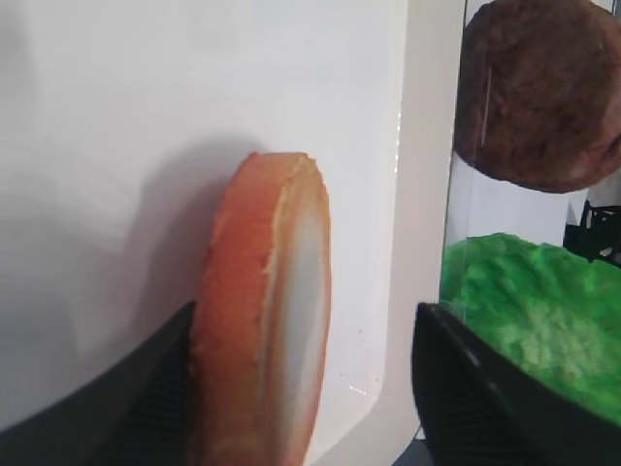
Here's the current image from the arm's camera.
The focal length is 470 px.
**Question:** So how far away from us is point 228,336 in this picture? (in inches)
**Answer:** Around 3.7in.

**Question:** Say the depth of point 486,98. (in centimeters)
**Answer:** Maybe 23.1cm.

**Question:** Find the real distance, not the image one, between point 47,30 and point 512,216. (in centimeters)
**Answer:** Looks like 39.3cm.

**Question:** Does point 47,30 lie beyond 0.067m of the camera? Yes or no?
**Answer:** yes

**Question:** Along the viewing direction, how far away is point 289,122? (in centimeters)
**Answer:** Roughly 16.9cm from the viewpoint.

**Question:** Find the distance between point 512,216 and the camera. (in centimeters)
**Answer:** 41.8cm or so.

